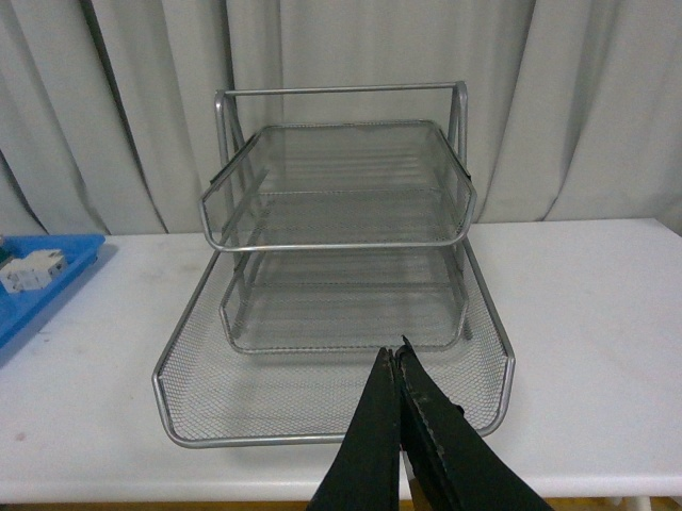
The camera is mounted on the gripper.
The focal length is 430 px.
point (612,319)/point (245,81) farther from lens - point (245,81)
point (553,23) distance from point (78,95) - 25.8 in
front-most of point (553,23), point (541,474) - point (541,474)
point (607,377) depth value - 17.1 in
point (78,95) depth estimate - 23.6 in
